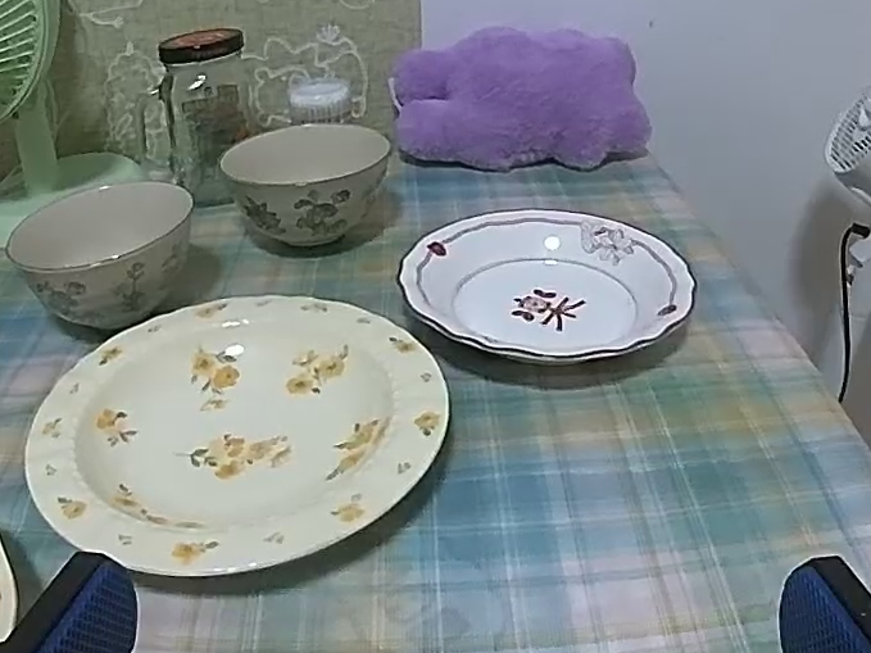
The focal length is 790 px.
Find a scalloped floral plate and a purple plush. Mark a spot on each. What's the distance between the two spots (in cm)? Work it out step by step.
Scalloped floral plate: at (237, 434), depth ~ 38.9 cm
Purple plush: at (508, 98), depth ~ 66.1 cm
Offset across the image ~ 29.9 cm
Depth offset = 66.1 - 38.9 = 27.2 cm
Total distance = sqrt(offset across the image**2 + depth offset**2) = sqrt(29.9**2 + 27.2**2) = 40.4 cm
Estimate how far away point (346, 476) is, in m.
0.331
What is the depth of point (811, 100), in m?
0.769
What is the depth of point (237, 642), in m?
0.289
